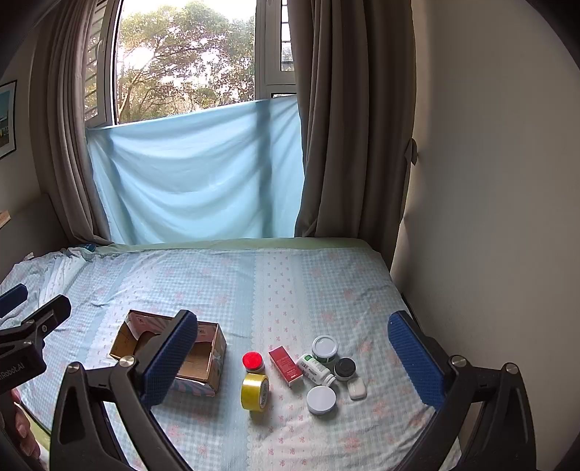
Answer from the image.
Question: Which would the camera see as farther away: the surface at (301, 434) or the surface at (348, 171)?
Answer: The surface at (348, 171).

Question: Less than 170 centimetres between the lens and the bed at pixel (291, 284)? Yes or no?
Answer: Yes.

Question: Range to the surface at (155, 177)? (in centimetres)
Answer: 103.9 centimetres.

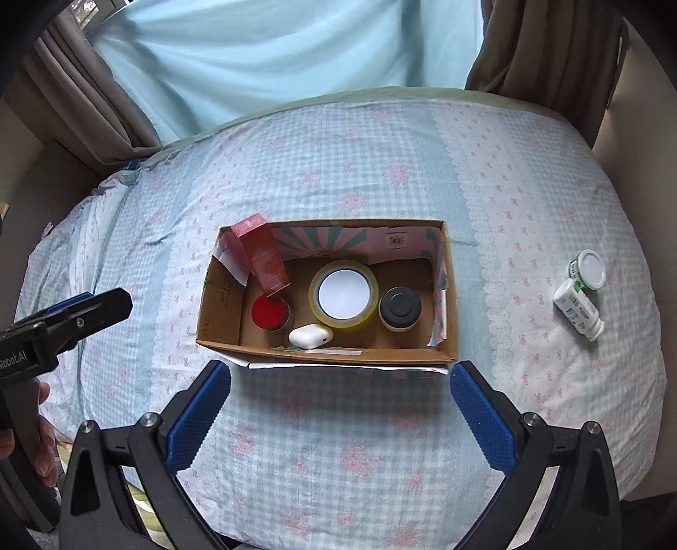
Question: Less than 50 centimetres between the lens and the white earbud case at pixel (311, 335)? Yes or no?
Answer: Yes.

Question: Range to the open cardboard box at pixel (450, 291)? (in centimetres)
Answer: 26.1 centimetres.

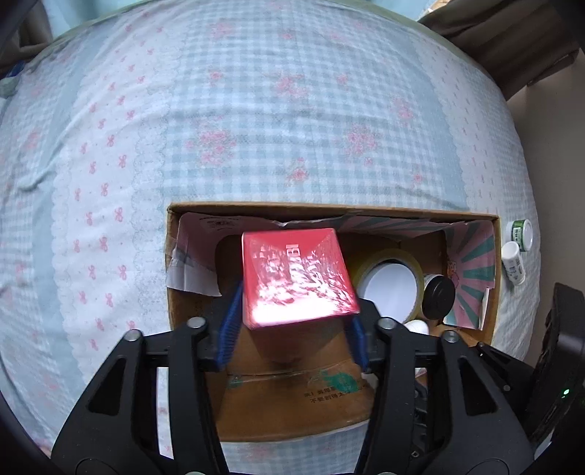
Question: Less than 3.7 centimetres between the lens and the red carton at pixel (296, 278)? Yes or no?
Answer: No.

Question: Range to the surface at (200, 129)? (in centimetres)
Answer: 21.2 centimetres.

